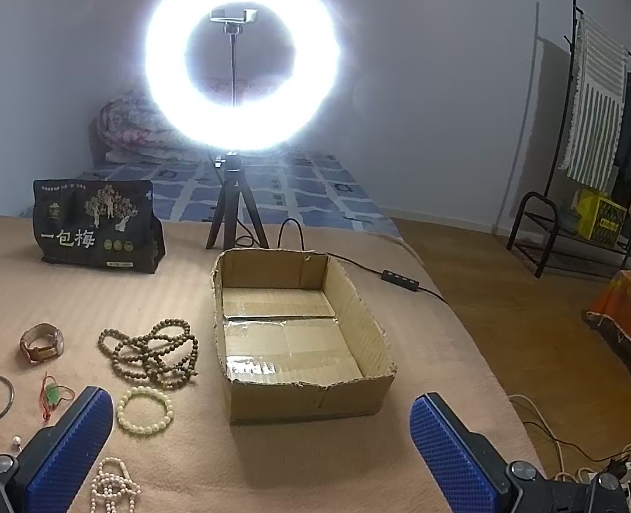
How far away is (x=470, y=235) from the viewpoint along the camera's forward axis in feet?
6.643

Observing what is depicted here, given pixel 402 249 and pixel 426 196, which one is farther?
pixel 426 196

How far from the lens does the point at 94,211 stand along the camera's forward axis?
49.3cm

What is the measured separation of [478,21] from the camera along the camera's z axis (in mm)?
1533

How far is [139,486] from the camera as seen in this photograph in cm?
22.9

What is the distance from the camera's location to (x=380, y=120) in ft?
5.807

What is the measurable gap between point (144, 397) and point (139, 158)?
111.0 cm

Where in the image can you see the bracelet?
(145,408)

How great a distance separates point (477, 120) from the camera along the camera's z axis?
1.814 meters

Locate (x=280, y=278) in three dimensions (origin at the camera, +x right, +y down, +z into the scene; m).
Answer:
(-0.053, 0.033, 0.537)

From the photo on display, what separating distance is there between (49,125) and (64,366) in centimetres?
88.3

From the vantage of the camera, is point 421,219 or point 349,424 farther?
point 421,219

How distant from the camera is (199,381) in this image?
1.167 ft

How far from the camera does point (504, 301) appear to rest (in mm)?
1367

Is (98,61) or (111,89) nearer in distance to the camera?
(98,61)

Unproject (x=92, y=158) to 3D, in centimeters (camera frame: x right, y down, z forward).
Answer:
(-83.5, -39.7, 114.9)

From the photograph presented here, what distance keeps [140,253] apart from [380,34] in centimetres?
164.3

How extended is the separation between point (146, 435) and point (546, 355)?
4.205 ft
